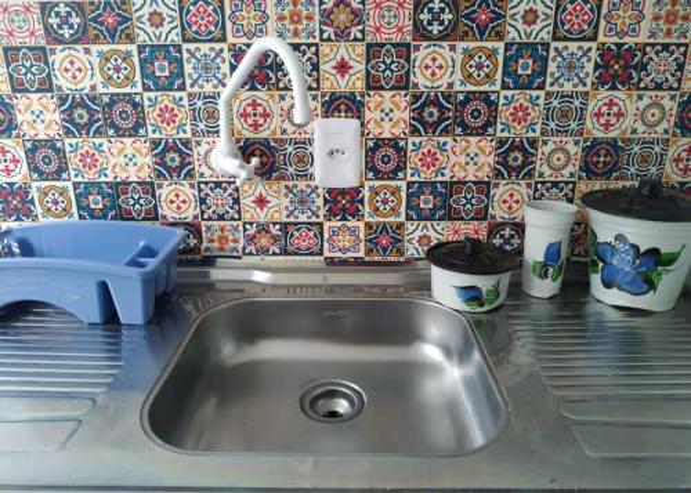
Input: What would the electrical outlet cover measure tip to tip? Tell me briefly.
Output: around 110 mm
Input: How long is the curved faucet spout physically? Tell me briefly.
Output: I make the curved faucet spout about 218 mm.
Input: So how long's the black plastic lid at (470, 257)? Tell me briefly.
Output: 134 mm end to end.
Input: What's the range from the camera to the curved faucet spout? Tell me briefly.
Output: 1035 mm or so.
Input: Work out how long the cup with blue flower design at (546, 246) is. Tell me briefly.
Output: It measures roughly 152 mm.
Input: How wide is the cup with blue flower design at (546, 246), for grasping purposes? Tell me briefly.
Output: Something like 65 mm.
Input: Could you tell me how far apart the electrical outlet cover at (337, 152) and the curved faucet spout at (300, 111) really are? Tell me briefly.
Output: The distance is about 155 mm.
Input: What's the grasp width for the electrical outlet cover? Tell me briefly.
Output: 76 mm wide.
